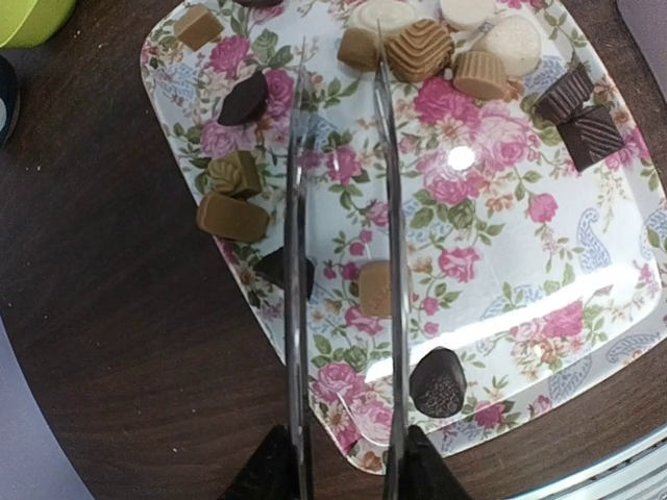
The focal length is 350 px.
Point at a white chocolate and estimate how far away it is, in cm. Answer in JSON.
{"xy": [515, 41], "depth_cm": 12.6}
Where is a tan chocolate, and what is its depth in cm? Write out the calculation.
Pixel: (225, 218)
Edges: (226, 238), (238, 200)
Apparent span = √((238 − 226)² + (238 − 200)²) = 40 px
True span ≈ 1.9 cm
Distance from the camera = focal length × true span / apparent span = 350 × 1.9 / 40 = 16.6 cm
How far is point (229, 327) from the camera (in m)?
0.197
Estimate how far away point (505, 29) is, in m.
0.126
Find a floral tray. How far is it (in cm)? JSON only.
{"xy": [538, 259], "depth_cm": 15.3}
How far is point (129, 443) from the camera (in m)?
0.236
